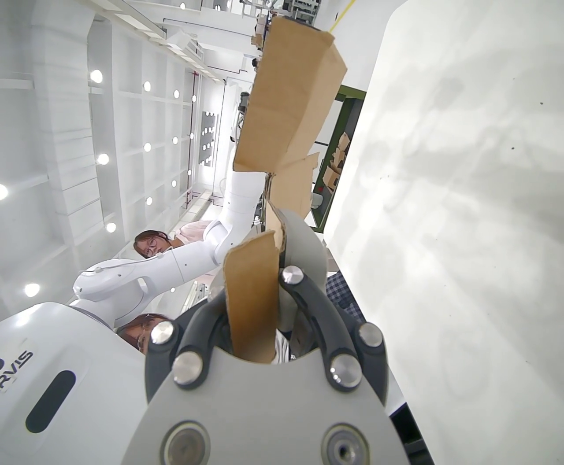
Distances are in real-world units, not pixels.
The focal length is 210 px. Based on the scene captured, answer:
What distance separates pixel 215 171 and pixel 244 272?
701.6 centimetres

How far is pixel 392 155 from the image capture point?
0.389 metres

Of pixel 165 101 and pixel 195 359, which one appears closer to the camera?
pixel 195 359

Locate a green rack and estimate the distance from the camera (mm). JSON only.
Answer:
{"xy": [347, 115], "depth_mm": 1060}

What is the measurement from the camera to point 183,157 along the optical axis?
21.557ft

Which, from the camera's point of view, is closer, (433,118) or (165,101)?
(433,118)

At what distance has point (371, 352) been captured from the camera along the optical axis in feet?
0.211

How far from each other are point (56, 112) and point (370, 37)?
4.537 m

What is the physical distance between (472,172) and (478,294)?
138 mm

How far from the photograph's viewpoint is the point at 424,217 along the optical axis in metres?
0.295

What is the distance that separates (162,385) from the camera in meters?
0.053

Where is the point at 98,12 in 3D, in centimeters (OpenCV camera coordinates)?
(-308.4, -371.8, 318.1)

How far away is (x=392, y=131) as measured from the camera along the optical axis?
39.4cm

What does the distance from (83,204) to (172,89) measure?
12.932ft

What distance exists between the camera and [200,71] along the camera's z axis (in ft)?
19.857

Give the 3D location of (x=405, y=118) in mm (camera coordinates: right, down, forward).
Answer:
(234, -191, 361)

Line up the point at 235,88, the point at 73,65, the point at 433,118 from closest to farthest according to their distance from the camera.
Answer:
the point at 433,118, the point at 73,65, the point at 235,88

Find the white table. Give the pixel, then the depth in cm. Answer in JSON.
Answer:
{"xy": [462, 177], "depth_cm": 24.0}

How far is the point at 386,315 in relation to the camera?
0.346 m
